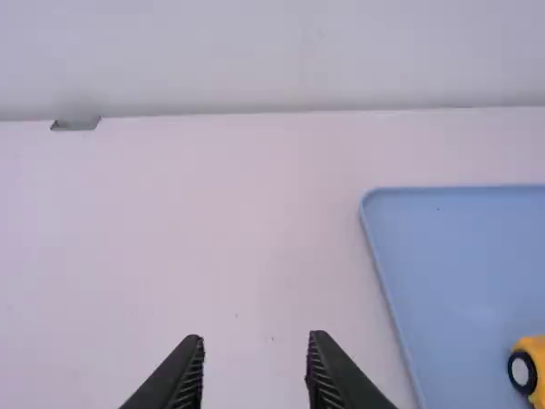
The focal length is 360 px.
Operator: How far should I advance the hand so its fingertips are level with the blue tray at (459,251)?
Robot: 0.225 meters
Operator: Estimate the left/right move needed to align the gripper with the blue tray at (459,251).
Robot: 0.194 meters to the right
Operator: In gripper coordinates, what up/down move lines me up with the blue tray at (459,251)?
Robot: 0.102 meters down
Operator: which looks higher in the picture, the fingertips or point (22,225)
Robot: point (22,225)
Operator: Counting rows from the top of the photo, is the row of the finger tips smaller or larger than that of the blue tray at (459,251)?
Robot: larger
